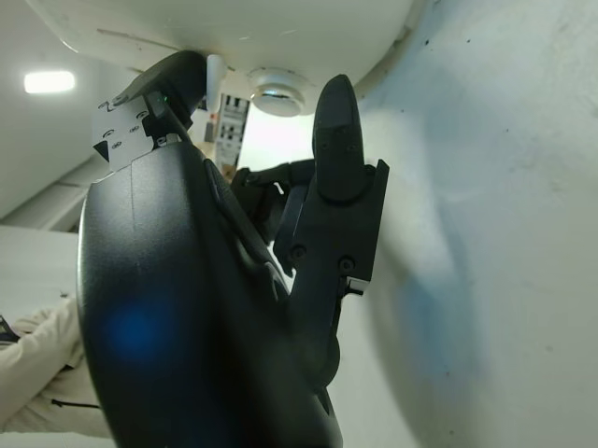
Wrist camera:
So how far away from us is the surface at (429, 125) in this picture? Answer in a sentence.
It's 0.113 m away.

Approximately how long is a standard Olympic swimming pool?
Fifty metres

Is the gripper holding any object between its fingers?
The gripper does not appear to be holding anything.

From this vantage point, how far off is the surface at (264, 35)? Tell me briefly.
About 0.118 m.

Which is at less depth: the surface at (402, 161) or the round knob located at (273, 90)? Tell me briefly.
The surface at (402, 161).

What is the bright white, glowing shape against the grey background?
It appears to be a light.

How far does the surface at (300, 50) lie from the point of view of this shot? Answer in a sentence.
That's 0.126 m.

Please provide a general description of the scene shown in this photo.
The photo shows a black robotic gripper extending into view in front of smooth, pale surfaces. Part of a white object with a rounded edge appears at the top, and a bright light is visible at the upper left. Some cream-coloured material, which resembles fabric, can be seen at the lower left.

